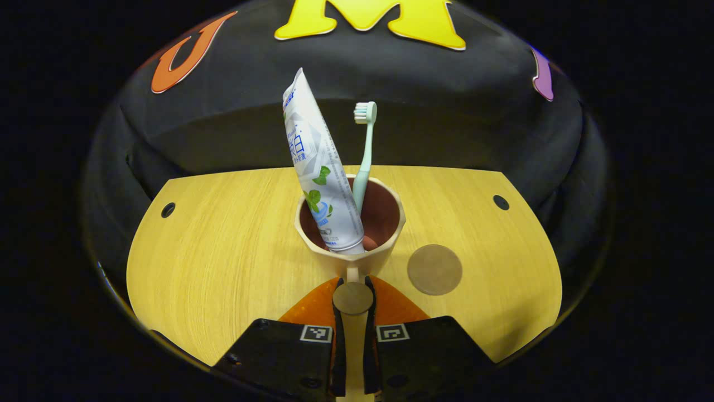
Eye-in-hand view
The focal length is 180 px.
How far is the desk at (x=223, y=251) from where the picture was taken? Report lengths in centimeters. 21.8 cm
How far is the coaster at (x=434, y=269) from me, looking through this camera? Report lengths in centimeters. 22.3 cm
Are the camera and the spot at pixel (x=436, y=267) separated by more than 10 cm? yes
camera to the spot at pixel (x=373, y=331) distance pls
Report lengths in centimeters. 6.0 cm
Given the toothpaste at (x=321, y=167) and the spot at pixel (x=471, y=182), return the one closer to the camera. the toothpaste at (x=321, y=167)
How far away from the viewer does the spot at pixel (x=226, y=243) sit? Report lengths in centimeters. 22.9 cm
